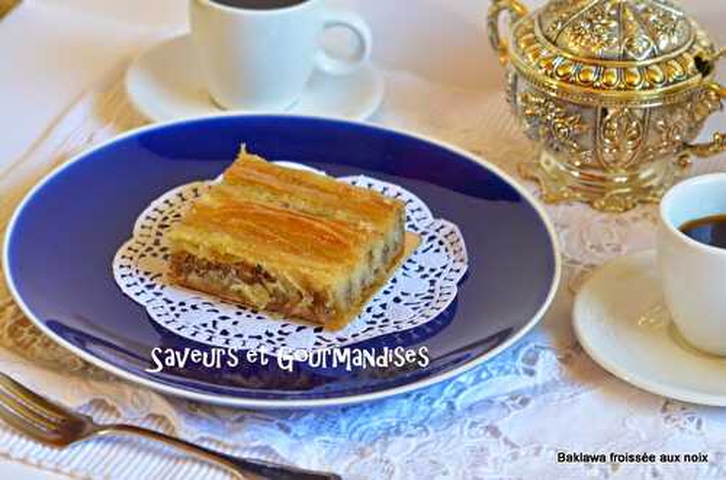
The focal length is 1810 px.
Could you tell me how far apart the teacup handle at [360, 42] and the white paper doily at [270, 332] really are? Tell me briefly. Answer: approx 8.1 inches
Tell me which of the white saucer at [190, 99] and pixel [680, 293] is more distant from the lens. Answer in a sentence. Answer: My answer is the white saucer at [190, 99].
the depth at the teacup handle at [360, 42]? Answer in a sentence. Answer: I'd say 32.1 inches.
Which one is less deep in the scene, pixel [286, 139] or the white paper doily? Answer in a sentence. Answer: The white paper doily is nearer the lens.
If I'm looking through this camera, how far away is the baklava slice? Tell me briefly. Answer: 26.2 inches or so.
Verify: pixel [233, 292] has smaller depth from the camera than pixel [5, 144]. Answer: yes
